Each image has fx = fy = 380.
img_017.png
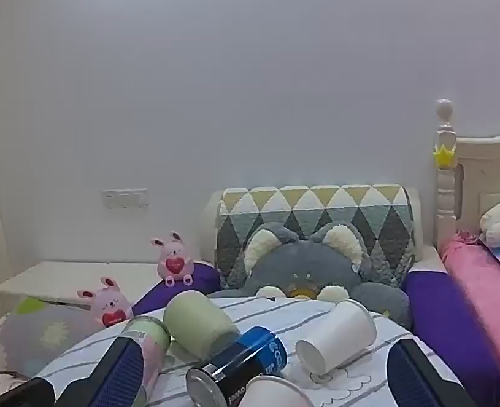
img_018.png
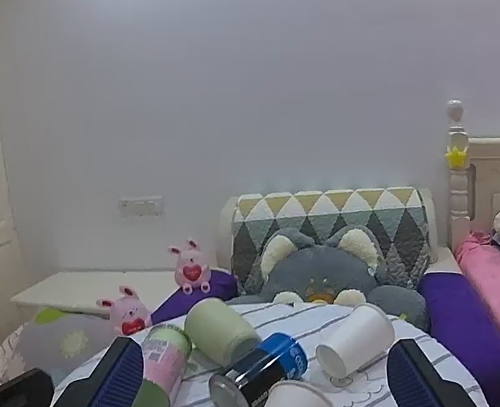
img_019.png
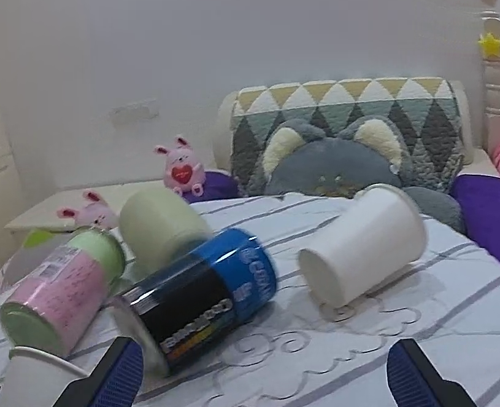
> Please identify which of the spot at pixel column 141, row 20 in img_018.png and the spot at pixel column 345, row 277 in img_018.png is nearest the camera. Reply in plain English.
The spot at pixel column 345, row 277 in img_018.png, it seems.
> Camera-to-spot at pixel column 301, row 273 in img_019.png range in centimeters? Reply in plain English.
It's roughly 30 cm from the lens.
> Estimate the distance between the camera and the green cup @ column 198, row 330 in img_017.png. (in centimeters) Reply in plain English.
It's 47 cm away.
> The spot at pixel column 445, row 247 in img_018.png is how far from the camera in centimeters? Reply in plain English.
Depth: 122 cm.
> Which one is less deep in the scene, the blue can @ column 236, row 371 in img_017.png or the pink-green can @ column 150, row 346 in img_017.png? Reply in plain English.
The blue can is the nearer one.
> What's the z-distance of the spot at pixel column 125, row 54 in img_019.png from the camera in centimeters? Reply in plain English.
It's roughly 137 cm from the lens.
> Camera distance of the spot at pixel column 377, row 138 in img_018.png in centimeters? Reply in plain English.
130 cm or so.
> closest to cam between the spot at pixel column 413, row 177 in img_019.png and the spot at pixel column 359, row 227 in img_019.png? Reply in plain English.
The spot at pixel column 359, row 227 in img_019.png is closer to the camera.
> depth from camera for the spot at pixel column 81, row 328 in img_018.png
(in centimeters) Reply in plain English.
Approximately 122 cm.
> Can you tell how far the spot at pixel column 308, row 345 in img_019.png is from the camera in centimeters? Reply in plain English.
The camera is 25 cm from the spot at pixel column 308, row 345 in img_019.png.
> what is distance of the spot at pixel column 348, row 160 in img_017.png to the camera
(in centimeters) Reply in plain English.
I'd say 134 cm.
